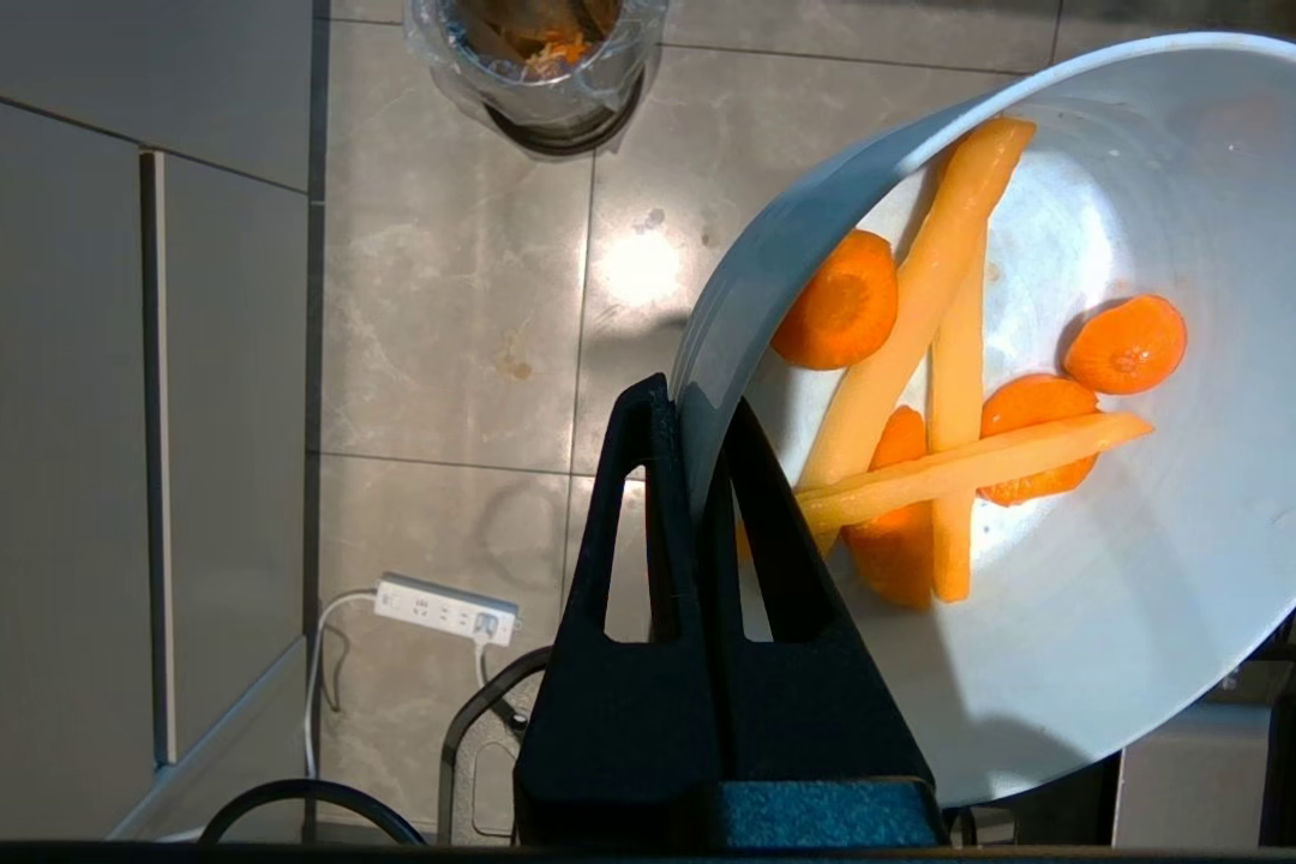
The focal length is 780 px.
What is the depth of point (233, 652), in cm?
88.9
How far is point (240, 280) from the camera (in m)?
0.83
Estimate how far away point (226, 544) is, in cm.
85.0
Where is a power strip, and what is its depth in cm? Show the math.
Position in the image: (417, 601)
Edges: (375, 592), (515, 627)
Size in the image = √((515 − 375)² + (627 − 592)²) = 144 px
True size ≈ 21.5 cm
Distance from the camera = focal length × true size / size in the image = 780 × 21.5 / 144 = 116.5 cm
